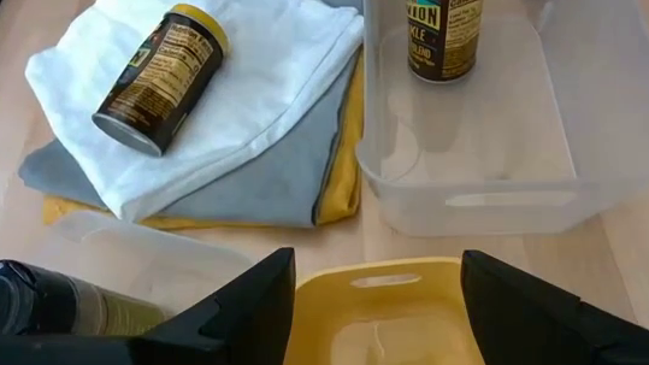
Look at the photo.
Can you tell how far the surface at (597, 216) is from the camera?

22.6 centimetres

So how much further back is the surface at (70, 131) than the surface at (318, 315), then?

10.3 centimetres

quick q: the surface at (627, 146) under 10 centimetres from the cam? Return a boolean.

False

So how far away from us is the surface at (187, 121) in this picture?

29.9 centimetres

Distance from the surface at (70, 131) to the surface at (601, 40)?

38.9 centimetres

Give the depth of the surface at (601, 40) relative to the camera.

25.8 centimetres

